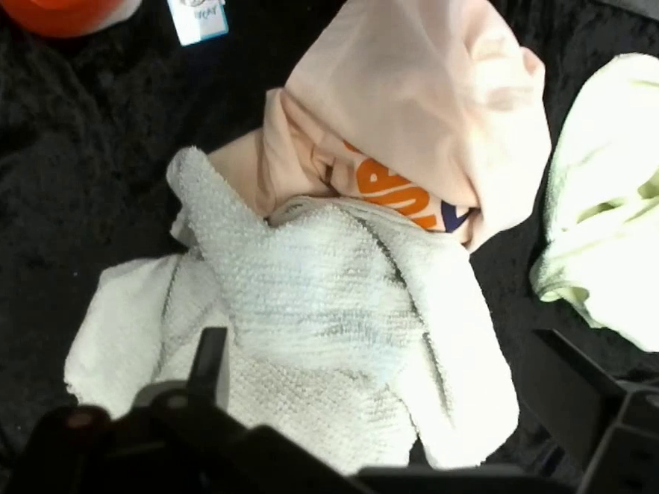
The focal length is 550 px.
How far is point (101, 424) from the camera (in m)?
0.107
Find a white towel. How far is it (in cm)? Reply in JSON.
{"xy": [641, 217], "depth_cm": 45.0}
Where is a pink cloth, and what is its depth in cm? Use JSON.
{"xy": [406, 101], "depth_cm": 32.8}
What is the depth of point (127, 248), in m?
0.356
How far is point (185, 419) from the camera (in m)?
0.109
